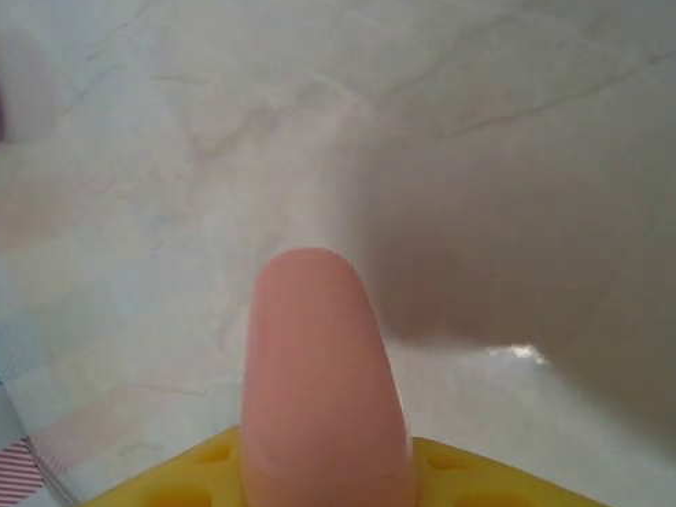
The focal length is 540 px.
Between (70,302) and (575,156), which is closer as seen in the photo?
(575,156)

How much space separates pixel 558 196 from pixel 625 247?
1.2 cm

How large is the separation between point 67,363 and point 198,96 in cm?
29.5

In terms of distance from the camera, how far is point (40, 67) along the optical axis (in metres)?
0.20

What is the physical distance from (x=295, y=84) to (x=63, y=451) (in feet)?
1.82

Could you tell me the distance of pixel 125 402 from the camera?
11.63 inches

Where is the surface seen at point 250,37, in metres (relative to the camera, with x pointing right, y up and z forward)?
(-0.019, 0.046, 0.115)

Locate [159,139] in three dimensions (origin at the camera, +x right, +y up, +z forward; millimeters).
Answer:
(-53, 34, 158)

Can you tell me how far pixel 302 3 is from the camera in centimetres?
10.2

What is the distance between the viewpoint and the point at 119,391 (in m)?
0.30

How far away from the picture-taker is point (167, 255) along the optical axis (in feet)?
0.60

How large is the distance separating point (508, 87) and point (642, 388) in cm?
5.1

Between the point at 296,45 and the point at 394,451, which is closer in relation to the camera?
the point at 394,451

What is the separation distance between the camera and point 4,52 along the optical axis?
0.723 ft

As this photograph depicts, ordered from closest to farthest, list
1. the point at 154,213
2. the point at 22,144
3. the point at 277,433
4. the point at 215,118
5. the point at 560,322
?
the point at 277,433 → the point at 560,322 → the point at 215,118 → the point at 154,213 → the point at 22,144

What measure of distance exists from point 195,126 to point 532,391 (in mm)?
104

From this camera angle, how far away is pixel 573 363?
0.09 m

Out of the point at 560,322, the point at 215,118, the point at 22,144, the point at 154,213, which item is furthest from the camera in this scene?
the point at 22,144

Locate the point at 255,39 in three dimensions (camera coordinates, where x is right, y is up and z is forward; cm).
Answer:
(-1.7, 4.6, 11.4)

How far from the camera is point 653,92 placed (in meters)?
0.07

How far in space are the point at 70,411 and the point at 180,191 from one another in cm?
34.1

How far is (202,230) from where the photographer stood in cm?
16.2

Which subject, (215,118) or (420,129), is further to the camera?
(215,118)
